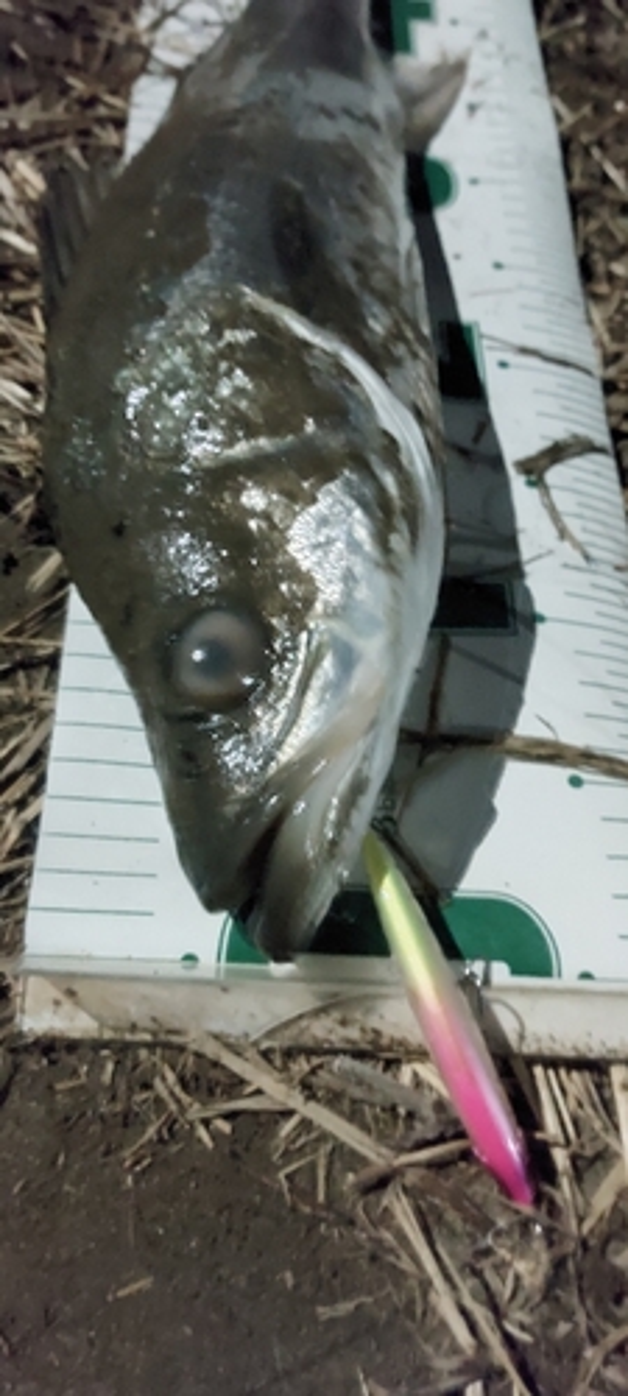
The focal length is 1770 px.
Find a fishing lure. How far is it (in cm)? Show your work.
Position in the image: (447, 1026)
Edge pixels: (367, 836), (526, 1204)
Apparent size = √((526 - 367)² + (1204 - 836)²) = 401 px
True size ≈ 9.0 cm
Depth = focal length × true size / apparent size = 1770 × 9.0 / 401 = 39.7 cm
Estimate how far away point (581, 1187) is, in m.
0.413
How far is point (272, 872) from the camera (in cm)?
35.5
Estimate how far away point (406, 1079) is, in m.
0.421
